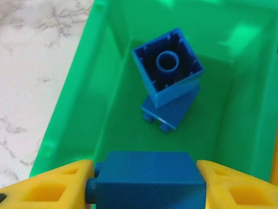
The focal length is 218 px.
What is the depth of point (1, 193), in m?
0.066
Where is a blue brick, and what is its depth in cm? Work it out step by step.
Pixel: (149, 201)
Opposite edges: (86, 195), (205, 195)
Size in pixels = 205 - 86 = 119 px
True size: about 4.3 cm
Distance from the camera = focal length * true size / size in pixels = 218 * 4.3 / 119 = 7.9 cm
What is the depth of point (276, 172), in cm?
10.8
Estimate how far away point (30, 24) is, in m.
0.224
